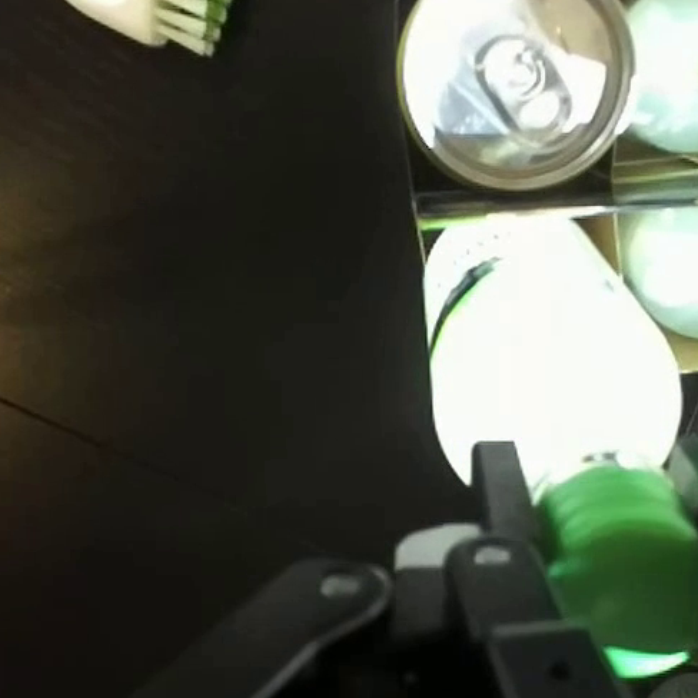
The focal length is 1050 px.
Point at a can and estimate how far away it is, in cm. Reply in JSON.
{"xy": [518, 53], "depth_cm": 24.1}
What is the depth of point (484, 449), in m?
0.160
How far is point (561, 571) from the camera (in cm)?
14.1
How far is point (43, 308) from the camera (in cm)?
41.6
